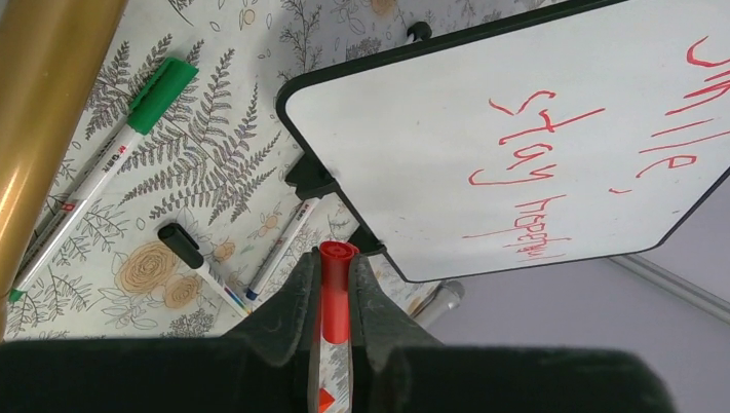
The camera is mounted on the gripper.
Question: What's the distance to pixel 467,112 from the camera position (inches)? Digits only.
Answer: 10.5

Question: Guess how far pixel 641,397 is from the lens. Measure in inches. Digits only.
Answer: 1.3

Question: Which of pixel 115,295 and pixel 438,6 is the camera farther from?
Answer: pixel 438,6

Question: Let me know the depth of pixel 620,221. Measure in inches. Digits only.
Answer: 17.5

